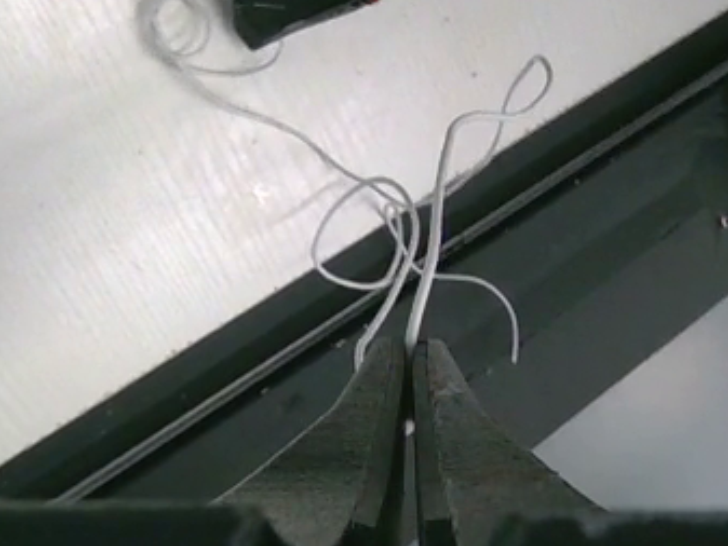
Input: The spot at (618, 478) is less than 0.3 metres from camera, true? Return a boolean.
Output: False
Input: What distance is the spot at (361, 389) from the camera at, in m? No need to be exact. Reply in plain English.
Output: From where the picture was taken, the spot at (361, 389) is about 0.11 metres away.
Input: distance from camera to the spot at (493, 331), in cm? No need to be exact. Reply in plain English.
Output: The spot at (493, 331) lies at roughly 43 centimetres from the camera.
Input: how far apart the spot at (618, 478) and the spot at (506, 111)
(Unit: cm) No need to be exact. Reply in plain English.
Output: Between the spot at (618, 478) and the spot at (506, 111), the distance is 25 centimetres.
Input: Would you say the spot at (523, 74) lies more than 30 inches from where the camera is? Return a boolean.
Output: False
